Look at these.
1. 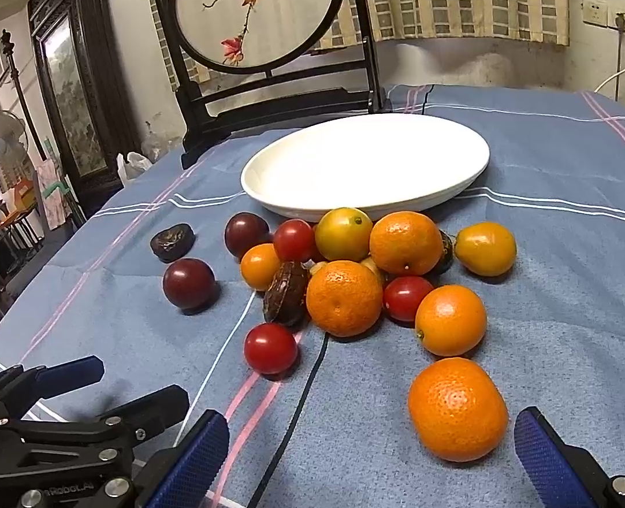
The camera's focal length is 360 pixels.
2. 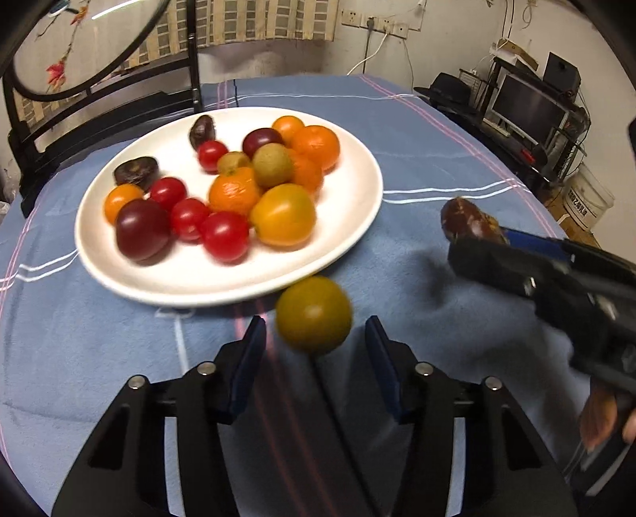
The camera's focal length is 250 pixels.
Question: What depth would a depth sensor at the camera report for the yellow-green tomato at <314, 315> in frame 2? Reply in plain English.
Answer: Roughly 99 mm.

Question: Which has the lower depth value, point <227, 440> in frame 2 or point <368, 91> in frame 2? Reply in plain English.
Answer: Pretty sure it's point <227, 440> in frame 2.

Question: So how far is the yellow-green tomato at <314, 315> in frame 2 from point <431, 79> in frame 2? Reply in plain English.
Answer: 1433 mm or so.

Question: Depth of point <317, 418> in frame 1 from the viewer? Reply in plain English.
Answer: Estimated at 169 mm.

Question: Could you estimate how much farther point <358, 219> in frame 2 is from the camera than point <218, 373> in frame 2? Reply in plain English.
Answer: The gap is 72 mm.

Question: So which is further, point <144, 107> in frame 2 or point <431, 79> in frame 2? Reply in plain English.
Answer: My answer is point <431, 79> in frame 2.

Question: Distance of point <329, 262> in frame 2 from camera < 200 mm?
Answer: yes

